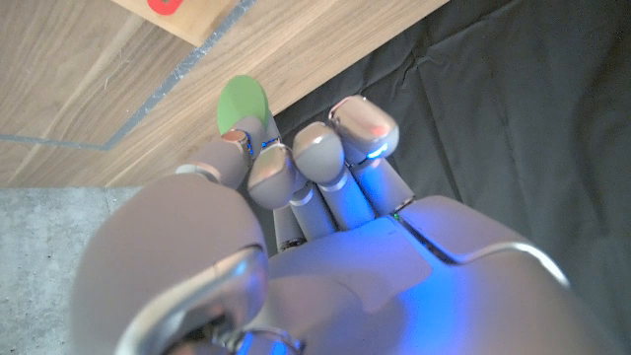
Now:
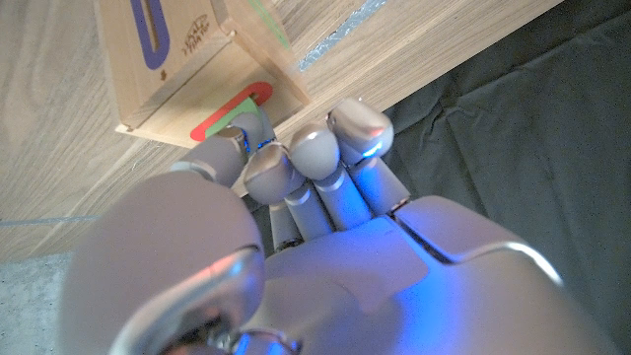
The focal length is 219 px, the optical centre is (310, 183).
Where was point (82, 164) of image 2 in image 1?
[52, 69]
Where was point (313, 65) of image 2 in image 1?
out of view
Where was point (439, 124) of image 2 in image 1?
[410, 74]
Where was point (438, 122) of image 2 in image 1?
[409, 72]
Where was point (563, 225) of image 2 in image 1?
[512, 166]
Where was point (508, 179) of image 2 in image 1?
[468, 125]
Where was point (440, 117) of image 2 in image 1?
[411, 67]
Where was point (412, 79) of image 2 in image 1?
[384, 21]
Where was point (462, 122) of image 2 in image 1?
[431, 71]
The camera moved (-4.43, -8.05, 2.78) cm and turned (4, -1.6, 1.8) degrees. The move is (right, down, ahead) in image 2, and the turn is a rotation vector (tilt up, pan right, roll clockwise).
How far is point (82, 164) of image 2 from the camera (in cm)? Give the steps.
Same point in image 1: (52, 69)
Lens distortion: small, but non-square pixels can throw off triangulation
Estimated depth: about 26.7 cm
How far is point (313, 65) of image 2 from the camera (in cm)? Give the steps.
Same point in image 1: out of view, so can't triangulate
Estimated depth: about 26.9 cm
